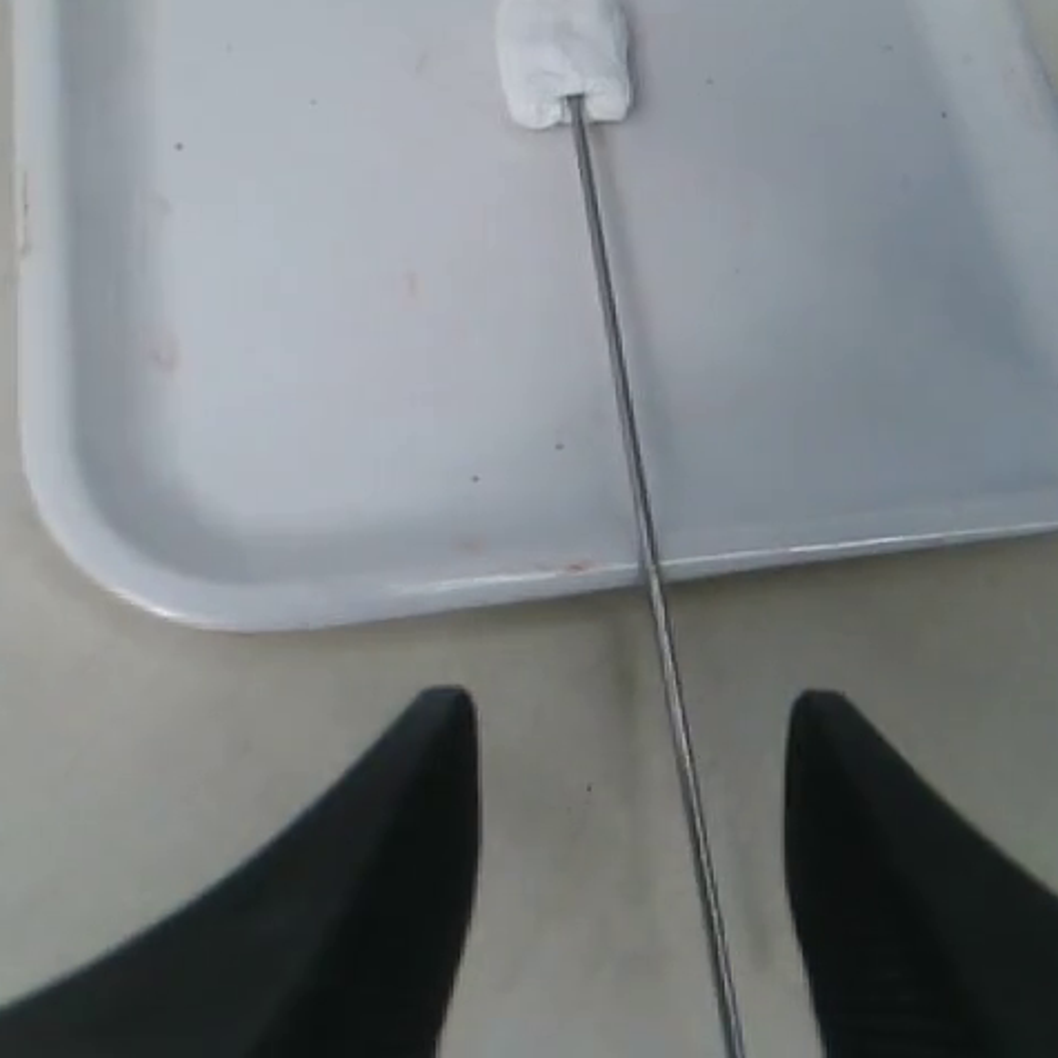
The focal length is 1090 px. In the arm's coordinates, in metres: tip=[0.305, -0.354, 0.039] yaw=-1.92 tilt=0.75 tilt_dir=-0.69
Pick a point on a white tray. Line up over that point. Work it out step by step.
White tray: pixel (321, 401)
Where the gripper would land: (542, 790)
Error right in the image ≈ -0.037 m
Error up in the image ≈ 0.059 m
Image right, in the arm's axes = (cos(yaw), sin(yaw)) = (cos(-1.92), sin(-1.92)) = (-0.342, -0.940)
Image up, in the arm's axes = (-sin(yaw), cos(yaw)) = (0.940, -0.342)
Move = error right · image right + error up · image up = -0.037 · (-0.342, -0.940) + 0.059 · (0.940, -0.342) = (0.068, 0.015) m
Goal = tip + move = (0.305, -0.354) + (0.068, 0.015) = (0.373, -0.339) m
Length of the move = √(0.068² + 0.015²) = 0.070 m
Lined up to begin with (within 0.02 m)? 0.070 ≥ 0.02, so no
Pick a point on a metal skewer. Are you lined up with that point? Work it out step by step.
Metal skewer: pixel (730, 1019)
Where the gripper would land: (542, 790)
Error right in the image ≈ 0.028 m
Error up in the image ≈ -0.031 m
Image right, in the arm's axes = (cos(yaw), sin(yaw)) = (cos(-1.92), sin(-1.92)) = (-0.342, -0.940)
Image up, in the arm's axes = (-sin(yaw), cos(yaw)) = (0.940, -0.342)
Move = error right · image right + error up · image up = 0.028 · (-0.342, -0.940) + (-0.031) · (0.940, -0.342) = (-0.039, -0.016) m
Goal = tip + move = (0.305, -0.354) + (-0.039, -0.016) = (0.266, -0.370) m
Length of the move = √((-0.039)² + (-0.016)²) = 0.042 m
Lined up (within 0.02 m)? 0.042 ≥ 0.02, so no
